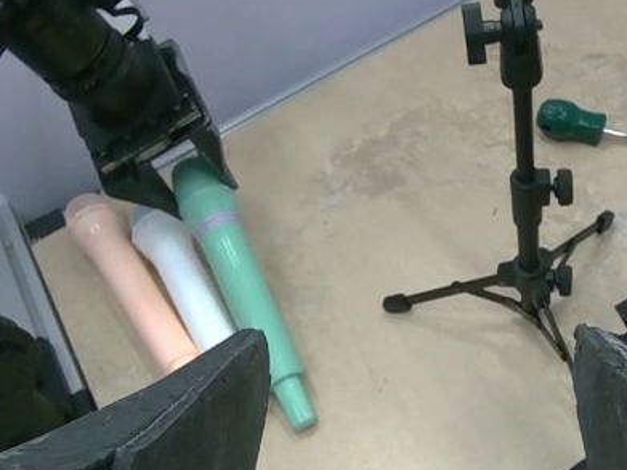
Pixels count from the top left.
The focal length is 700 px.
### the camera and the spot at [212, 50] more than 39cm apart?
yes

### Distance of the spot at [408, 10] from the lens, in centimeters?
83.1cm

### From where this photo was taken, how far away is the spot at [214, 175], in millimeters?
569mm

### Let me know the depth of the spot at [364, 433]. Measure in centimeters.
48.9cm

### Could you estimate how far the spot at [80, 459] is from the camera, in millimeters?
83mm

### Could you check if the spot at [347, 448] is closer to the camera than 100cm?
yes

